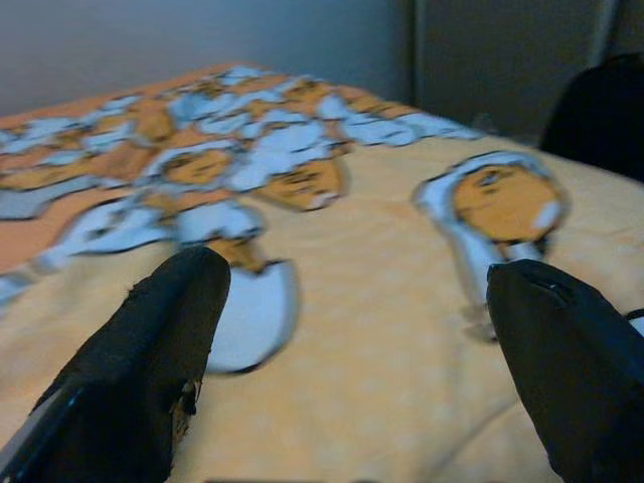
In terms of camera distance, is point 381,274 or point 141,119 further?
point 141,119

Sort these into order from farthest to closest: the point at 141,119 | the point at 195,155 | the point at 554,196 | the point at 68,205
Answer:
the point at 141,119 → the point at 195,155 → the point at 68,205 → the point at 554,196

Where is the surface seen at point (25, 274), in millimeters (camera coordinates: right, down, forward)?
(-285, 29, 387)

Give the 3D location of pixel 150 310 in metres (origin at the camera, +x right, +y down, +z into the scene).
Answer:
(-0.030, 0.011, 0.070)

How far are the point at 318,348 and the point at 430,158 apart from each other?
0.990ft

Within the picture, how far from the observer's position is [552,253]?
35.2 centimetres

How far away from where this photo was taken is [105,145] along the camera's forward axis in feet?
2.48

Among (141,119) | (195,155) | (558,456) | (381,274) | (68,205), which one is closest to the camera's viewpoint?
(558,456)

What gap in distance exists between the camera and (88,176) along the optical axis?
536 mm

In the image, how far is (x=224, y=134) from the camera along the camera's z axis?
2.319 ft

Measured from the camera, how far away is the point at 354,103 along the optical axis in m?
0.74

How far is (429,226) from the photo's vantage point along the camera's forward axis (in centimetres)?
39.6

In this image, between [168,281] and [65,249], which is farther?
[65,249]

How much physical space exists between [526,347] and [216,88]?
1.02 m

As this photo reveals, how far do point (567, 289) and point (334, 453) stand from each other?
0.695 feet

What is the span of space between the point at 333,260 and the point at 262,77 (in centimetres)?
77.6

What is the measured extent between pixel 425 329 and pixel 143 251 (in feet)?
0.80

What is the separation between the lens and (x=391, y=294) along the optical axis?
33.8 cm

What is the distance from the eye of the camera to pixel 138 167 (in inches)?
25.25

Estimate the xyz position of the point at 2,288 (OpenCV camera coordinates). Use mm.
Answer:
(-299, 42, 377)

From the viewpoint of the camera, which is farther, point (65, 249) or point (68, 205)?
point (68, 205)

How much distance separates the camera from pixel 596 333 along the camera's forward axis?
67mm

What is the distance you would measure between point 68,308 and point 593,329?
318 mm
